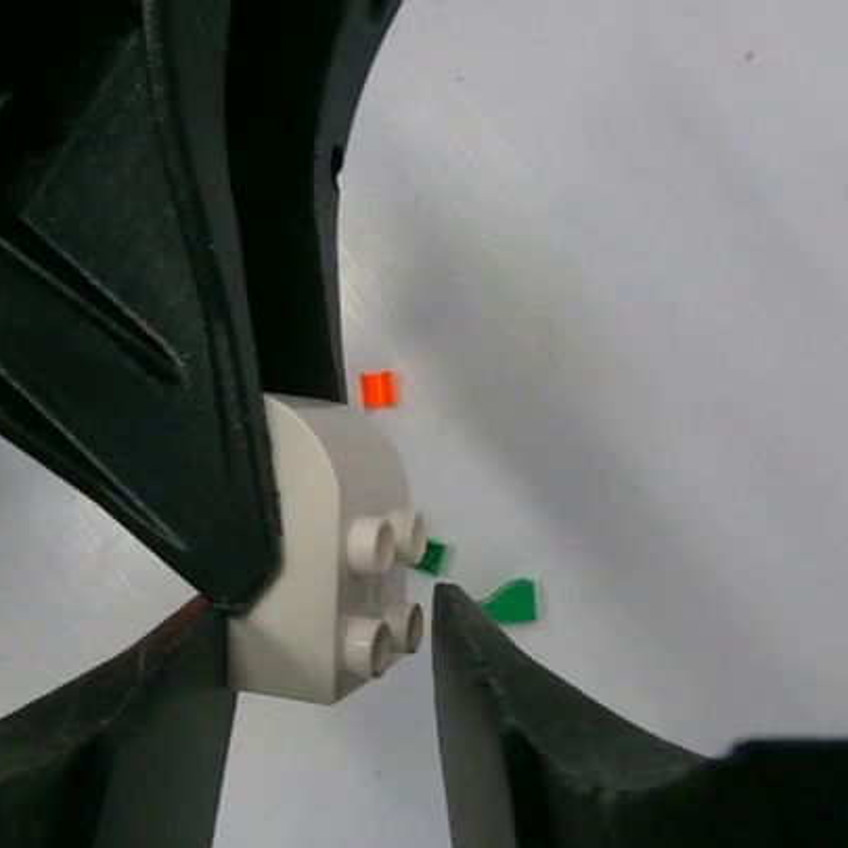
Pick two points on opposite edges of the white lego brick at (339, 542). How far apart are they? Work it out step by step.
True span ≈ 4.9 cm
Endpoints: (315, 702), (359, 410)
Span in pixels = √((359 − 315)² + (702 − 410)²) = 295 px
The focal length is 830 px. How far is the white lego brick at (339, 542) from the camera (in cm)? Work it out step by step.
Distance from the camera = focal length × true span / span in pixels = 830 × 4.9 / 295 = 13.8 cm
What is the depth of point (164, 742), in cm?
9.6
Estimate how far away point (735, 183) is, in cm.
39.7
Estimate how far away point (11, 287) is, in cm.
12.9
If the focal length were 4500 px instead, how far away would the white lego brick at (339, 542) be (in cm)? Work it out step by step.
Distance from the camera = focal length × true span / span in pixels = 4500 × 4.9 / 295 = 74.7 cm
